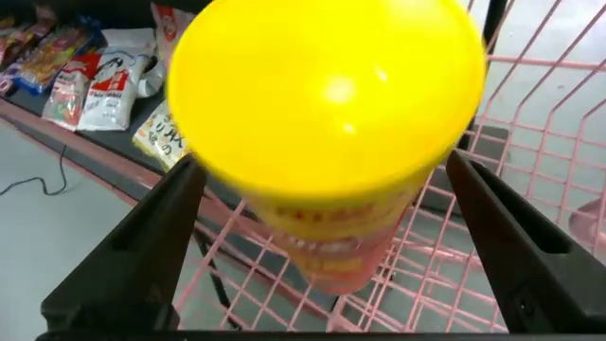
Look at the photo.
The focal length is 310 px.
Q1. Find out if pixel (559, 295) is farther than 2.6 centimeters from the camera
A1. Yes

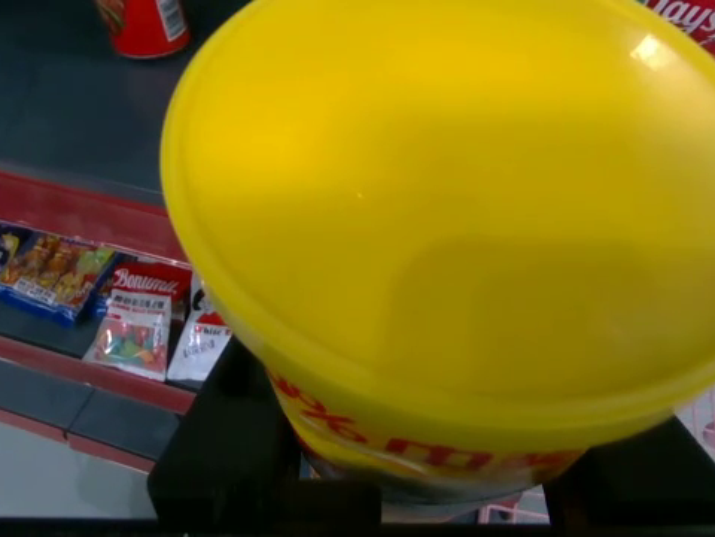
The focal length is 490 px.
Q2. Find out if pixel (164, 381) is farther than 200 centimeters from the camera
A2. No

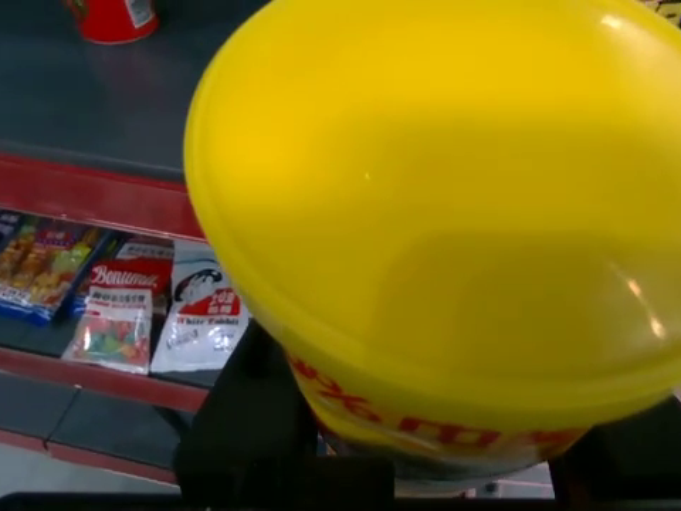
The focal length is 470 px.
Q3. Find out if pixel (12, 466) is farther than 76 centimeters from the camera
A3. Yes

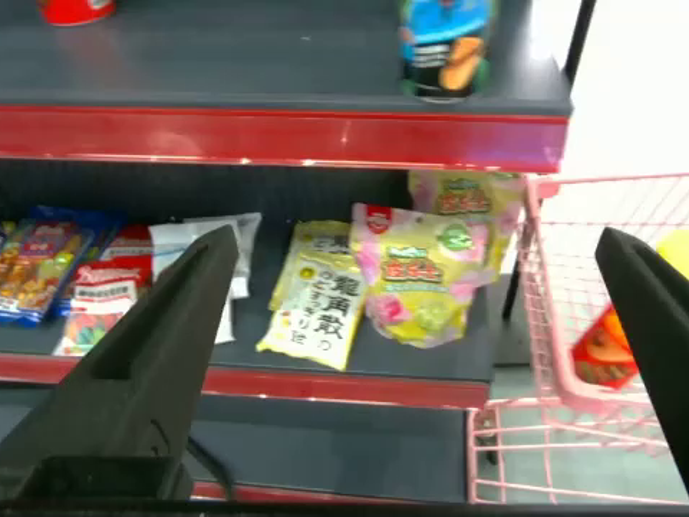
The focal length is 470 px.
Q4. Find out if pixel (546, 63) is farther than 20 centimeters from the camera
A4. Yes

